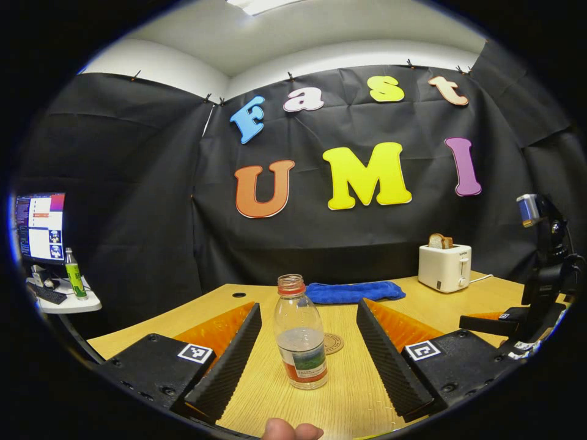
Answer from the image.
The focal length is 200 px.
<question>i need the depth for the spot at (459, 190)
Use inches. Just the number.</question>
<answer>22.3</answer>
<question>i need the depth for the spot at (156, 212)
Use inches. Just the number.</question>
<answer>28.0</answer>
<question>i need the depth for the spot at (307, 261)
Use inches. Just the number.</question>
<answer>29.0</answer>
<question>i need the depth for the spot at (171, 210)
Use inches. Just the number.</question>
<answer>31.0</answer>
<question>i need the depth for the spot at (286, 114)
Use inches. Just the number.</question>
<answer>34.6</answer>
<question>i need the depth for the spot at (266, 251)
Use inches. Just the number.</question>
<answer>30.9</answer>
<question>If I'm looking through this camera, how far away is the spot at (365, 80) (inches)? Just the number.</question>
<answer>29.9</answer>
